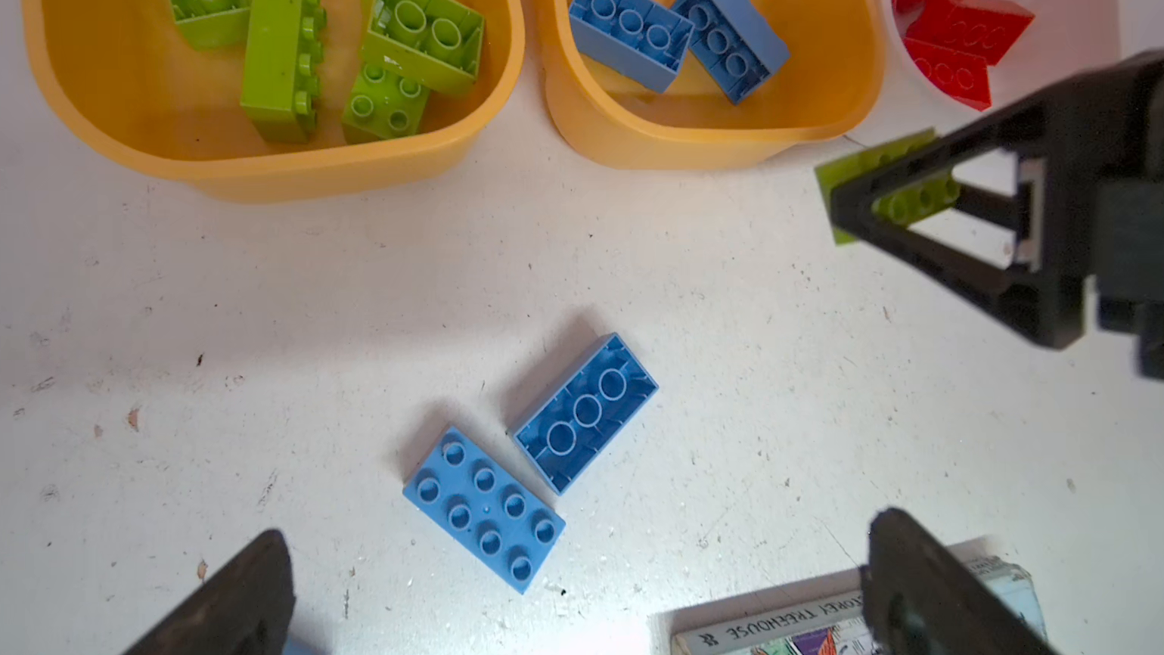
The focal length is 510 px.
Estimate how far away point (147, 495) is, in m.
0.20
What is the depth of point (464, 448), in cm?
20.8
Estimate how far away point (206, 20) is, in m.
0.21
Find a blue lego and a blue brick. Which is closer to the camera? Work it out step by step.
Blue lego: at (737, 46), depth ≈ 28.0 cm
Blue brick: at (500, 522), depth ≈ 21.1 cm
Comparison: 21.1 < 28.0
Closer: blue brick
